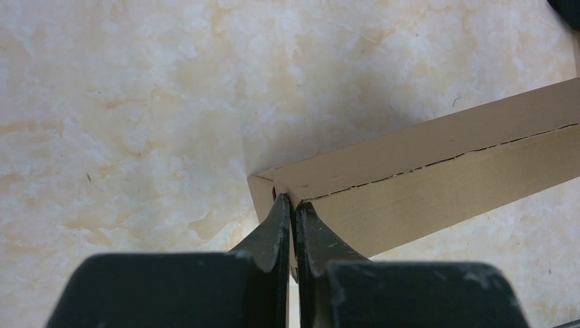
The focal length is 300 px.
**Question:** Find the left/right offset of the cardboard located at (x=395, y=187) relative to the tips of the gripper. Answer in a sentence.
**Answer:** For the fingers to line up with the cardboard located at (x=395, y=187), the hand should shift 64 millimetres to the right.

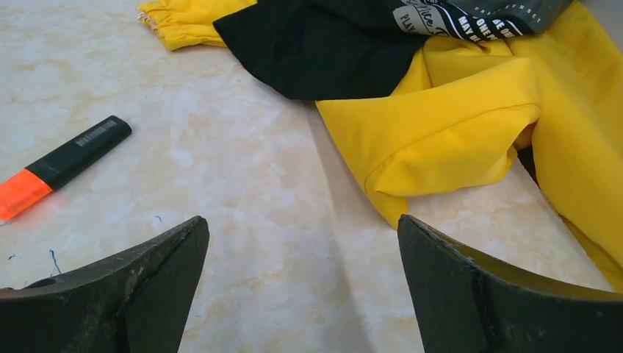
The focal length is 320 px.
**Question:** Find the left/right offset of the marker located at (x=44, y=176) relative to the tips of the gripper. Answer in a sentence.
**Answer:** For the fingers to line up with the marker located at (x=44, y=176), the hand should shift 185 millimetres to the left.

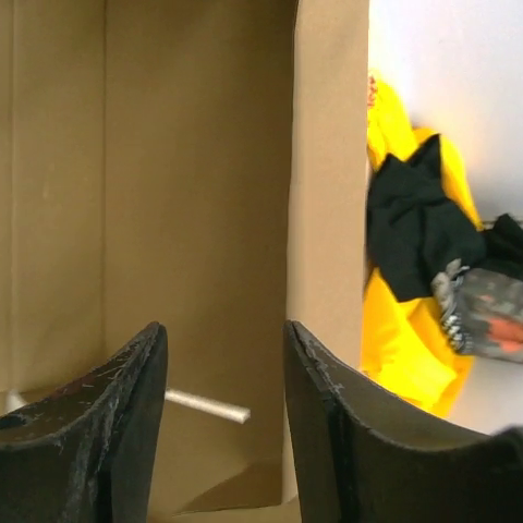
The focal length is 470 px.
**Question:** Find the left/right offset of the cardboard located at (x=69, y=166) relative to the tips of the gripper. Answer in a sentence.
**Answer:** For the fingers to line up with the cardboard located at (x=69, y=166), the hand should shift 98 millimetres to the left.

